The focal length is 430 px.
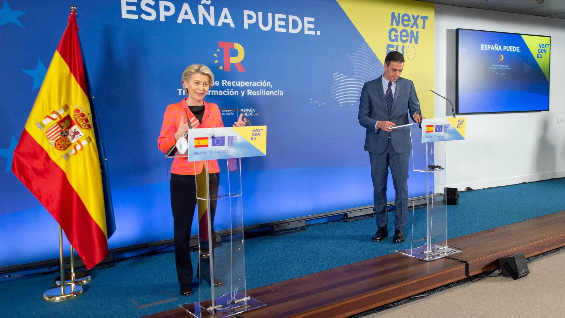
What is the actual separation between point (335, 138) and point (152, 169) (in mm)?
2263

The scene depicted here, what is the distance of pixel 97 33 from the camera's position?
3842 millimetres

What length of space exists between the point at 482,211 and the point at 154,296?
4.20 m

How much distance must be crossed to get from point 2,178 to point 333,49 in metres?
3.70

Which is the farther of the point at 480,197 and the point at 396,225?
the point at 480,197

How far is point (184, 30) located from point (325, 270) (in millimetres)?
2686

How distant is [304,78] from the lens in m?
5.01

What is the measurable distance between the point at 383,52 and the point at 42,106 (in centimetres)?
409

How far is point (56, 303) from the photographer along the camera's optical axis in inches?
121

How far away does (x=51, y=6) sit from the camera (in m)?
3.68

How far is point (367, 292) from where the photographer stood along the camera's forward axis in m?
2.78

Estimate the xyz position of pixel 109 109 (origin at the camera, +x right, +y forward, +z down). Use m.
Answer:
(-1.60, 3.96, -0.46)

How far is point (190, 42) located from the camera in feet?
14.0

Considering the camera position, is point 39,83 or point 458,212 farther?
point 458,212

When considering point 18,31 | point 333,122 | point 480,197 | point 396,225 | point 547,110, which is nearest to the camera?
point 18,31

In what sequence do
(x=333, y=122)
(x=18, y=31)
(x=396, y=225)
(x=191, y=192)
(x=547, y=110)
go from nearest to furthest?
(x=191, y=192) → (x=18, y=31) → (x=396, y=225) → (x=333, y=122) → (x=547, y=110)

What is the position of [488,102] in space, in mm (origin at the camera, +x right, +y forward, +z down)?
(3239, 6699, -892)

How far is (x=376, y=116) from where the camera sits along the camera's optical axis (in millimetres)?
4230

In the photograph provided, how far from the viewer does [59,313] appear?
9.51 ft

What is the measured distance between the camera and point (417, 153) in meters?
5.80

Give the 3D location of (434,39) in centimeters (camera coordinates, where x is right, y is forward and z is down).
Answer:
(217, 609, -171)

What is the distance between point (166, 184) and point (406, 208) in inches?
94.8

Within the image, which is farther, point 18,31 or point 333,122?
point 333,122
